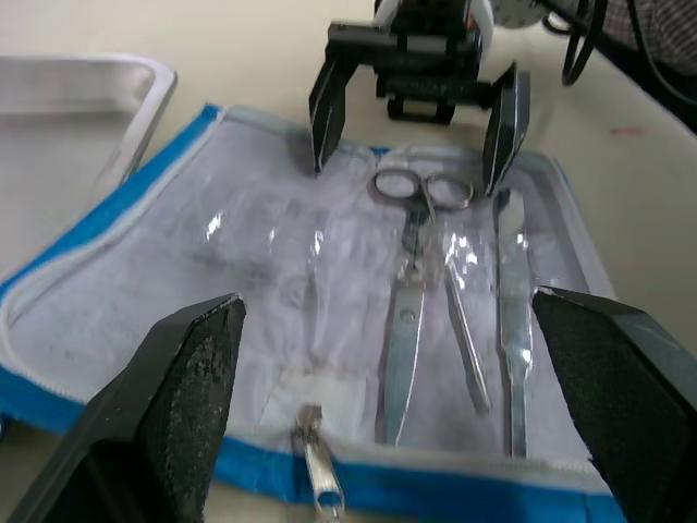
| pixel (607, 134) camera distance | 0.26 m |
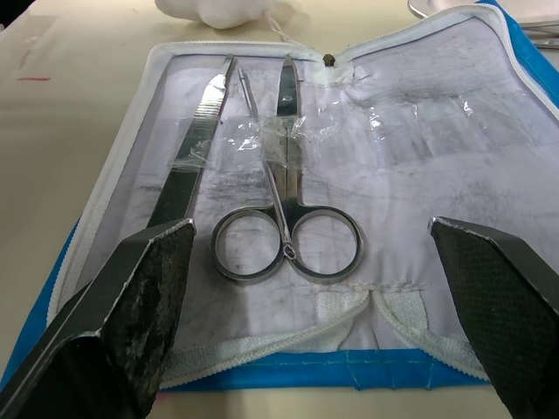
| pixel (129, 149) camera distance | 0.12 m |
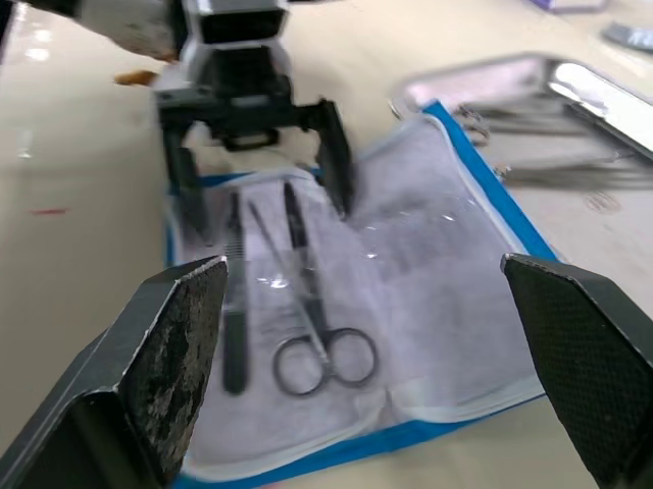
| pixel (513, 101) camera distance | 0.33 m |
